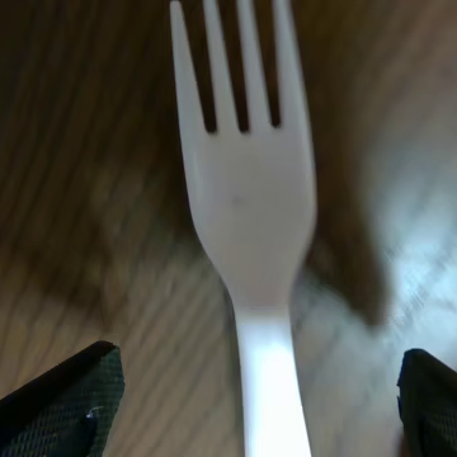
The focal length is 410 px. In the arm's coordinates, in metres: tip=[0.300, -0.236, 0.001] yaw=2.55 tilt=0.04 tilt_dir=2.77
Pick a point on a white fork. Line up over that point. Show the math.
White fork: pixel (249, 169)
Spot straight below the gripper: (255, 352)
Offset right in the picture ≈ -0.001 m
Offset up in the picture ≈ 0.048 m
Picture right, in the arm's axes = (cos(yaw), sin(yaw)) = (cos(2.55), sin(2.55)) = (-0.830, 0.558)
Picture up, in the arm's axes = (-sin(yaw), cos(yaw)) = (-0.558, -0.830)
Move = offset right × picture right + offset up × picture up = -0.001 × (-0.830, 0.558) + 0.048 × (-0.558, -0.830) = (-0.026, -0.040) m
Goal = tip + move = (0.300, -0.236) + (-0.026, -0.040) = (0.274, -0.276) m
Length of the move = √((-0.026)² + (-0.040)²) = 0.048 m
Lined up before moving (within 0.02 m)? 0.048 ≥ 0.02, so no
